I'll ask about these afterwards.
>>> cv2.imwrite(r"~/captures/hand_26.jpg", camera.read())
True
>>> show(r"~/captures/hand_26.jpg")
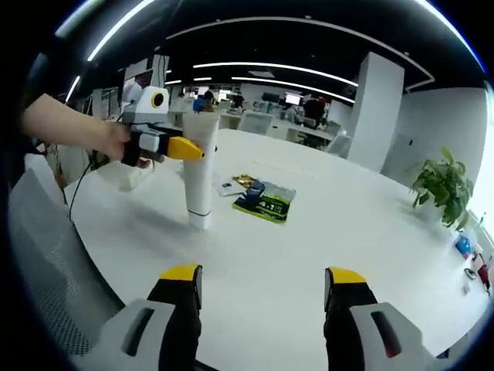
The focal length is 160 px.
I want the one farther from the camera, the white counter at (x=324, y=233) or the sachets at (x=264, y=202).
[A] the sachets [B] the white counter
[A] the sachets
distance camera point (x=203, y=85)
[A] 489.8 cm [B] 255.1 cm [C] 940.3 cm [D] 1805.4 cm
[A] 489.8 cm
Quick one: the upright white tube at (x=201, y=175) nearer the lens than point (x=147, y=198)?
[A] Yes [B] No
[A] Yes
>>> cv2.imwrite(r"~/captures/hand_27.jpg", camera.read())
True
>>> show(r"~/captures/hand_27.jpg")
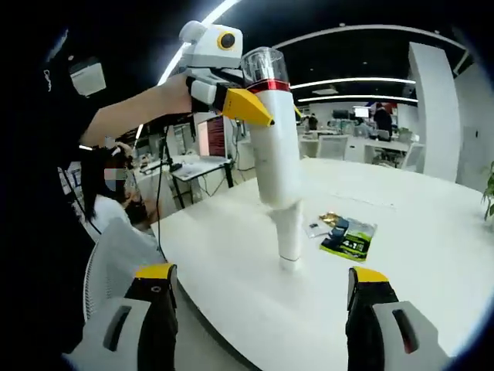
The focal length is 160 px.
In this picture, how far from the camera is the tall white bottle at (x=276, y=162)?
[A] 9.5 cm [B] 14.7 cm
[B] 14.7 cm
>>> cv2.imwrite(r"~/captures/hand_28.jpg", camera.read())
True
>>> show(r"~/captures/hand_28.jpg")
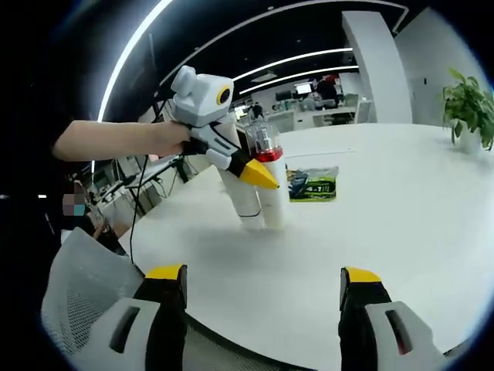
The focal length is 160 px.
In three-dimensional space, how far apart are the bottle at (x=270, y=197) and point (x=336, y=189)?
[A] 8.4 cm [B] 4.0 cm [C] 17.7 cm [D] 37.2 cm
[C] 17.7 cm
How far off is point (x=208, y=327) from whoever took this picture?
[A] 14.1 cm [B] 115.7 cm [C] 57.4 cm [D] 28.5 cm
[A] 14.1 cm
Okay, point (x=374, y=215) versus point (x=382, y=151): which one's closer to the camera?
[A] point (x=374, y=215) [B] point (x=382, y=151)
[A] point (x=374, y=215)
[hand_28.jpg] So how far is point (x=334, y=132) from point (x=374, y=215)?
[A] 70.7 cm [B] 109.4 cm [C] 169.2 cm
[A] 70.7 cm
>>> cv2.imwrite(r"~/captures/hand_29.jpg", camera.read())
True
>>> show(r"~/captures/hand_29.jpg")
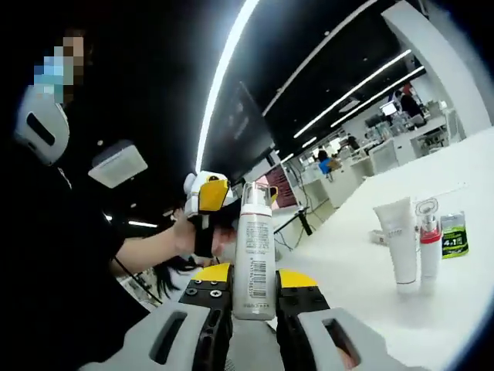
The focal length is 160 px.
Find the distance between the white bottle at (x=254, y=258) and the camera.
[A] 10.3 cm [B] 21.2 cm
[A] 10.3 cm
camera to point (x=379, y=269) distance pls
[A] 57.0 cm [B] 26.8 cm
[B] 26.8 cm
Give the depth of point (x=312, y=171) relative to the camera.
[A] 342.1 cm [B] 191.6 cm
[A] 342.1 cm
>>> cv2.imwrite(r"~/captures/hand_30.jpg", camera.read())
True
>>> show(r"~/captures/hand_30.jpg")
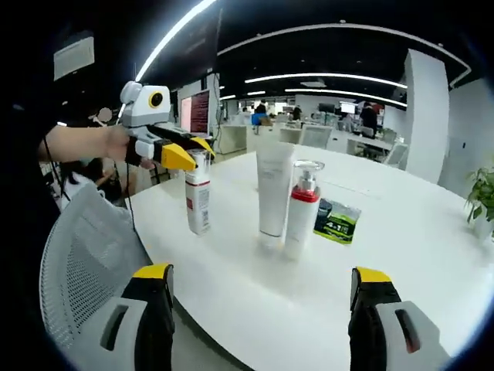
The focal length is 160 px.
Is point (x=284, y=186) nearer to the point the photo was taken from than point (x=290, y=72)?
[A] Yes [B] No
[A] Yes
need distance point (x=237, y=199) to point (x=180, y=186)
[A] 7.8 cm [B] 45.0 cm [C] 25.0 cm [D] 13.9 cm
[C] 25.0 cm
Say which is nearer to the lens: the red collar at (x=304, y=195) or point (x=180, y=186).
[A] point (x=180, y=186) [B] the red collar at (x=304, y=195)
[B] the red collar at (x=304, y=195)
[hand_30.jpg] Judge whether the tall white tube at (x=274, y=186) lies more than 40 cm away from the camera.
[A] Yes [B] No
[B] No
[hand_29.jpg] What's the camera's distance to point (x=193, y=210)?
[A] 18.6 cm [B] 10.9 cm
[A] 18.6 cm
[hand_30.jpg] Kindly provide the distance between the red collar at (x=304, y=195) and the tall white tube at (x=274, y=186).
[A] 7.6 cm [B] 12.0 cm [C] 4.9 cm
[C] 4.9 cm
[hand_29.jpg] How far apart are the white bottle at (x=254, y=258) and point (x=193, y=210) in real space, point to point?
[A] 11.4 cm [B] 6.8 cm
[A] 11.4 cm
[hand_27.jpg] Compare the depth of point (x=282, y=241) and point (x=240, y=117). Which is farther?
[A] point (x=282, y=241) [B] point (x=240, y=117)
[A] point (x=282, y=241)
